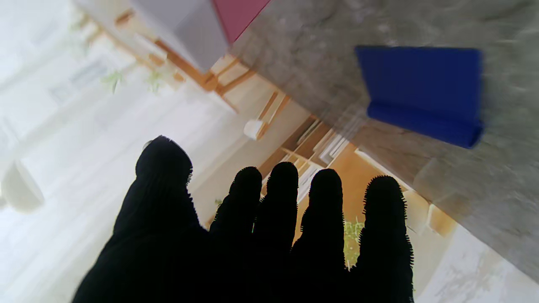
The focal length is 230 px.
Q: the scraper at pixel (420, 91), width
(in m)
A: 0.108 m.
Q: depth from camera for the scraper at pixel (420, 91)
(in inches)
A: 8.7 in.
